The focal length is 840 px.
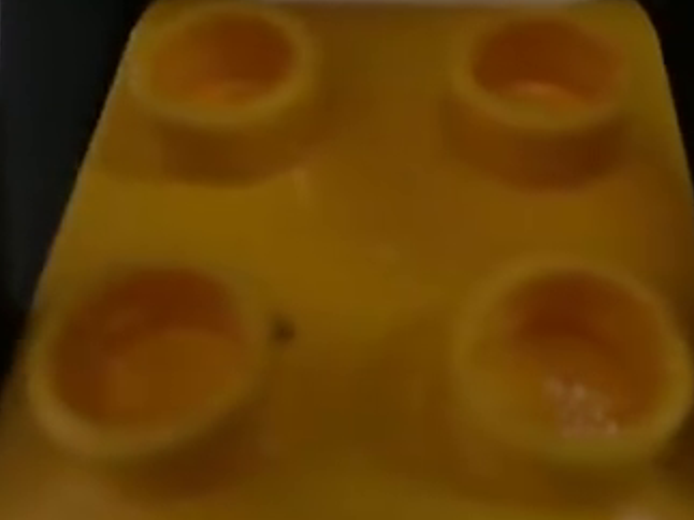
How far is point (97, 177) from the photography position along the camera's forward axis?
0.05 m

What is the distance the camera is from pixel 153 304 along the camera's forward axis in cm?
4.3

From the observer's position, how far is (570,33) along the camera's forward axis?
0.05 m

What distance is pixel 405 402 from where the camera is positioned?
0.04 meters

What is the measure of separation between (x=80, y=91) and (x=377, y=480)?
3.3 cm

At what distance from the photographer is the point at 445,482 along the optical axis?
3.7cm

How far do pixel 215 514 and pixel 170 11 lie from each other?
1.23 inches

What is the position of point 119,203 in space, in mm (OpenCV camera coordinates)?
(-13, -3, 50)

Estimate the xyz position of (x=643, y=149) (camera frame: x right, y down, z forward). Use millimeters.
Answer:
(17, -7, 48)

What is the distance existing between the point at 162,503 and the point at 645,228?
0.090ft

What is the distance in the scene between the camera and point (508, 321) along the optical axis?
38 millimetres

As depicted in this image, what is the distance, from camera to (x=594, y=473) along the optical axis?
3.4 cm

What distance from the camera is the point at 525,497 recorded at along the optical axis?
3.6 cm

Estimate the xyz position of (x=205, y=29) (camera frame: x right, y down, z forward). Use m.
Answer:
(-0.009, -0.014, 0.051)

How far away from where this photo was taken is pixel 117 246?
48mm
